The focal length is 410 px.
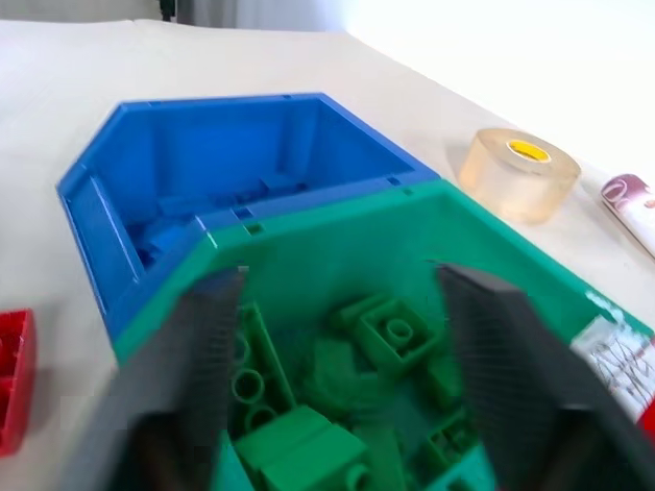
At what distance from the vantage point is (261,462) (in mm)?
138

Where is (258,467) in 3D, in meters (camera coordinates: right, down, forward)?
(-0.023, 0.074, 0.136)

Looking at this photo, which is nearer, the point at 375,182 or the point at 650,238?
the point at 375,182

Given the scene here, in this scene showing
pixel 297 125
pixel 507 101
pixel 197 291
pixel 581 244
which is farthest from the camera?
pixel 507 101

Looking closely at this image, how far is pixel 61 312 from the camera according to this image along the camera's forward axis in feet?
0.70

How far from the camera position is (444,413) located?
20.7 cm

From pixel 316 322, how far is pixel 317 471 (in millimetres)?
98

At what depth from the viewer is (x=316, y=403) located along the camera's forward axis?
0.18 m

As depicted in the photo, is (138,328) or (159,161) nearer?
(138,328)

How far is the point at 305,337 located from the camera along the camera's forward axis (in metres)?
0.22

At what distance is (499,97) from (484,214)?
0.49m

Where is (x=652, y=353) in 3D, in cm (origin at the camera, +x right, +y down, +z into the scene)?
(13.8, 4.6, 17.4)

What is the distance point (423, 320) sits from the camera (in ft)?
0.73

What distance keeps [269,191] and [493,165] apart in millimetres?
217

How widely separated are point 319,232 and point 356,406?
0.273ft

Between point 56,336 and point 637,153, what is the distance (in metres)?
0.62

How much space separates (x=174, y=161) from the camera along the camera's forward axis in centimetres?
26.0

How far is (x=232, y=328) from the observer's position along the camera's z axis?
9.1cm

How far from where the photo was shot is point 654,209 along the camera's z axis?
1.319 ft

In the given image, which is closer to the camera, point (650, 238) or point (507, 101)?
point (650, 238)

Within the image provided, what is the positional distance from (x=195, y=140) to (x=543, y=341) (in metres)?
0.24

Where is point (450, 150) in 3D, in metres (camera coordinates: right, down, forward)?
(0.147, -0.114, 0.494)

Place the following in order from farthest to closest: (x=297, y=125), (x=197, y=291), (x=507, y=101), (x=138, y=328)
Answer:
(x=507, y=101)
(x=297, y=125)
(x=138, y=328)
(x=197, y=291)
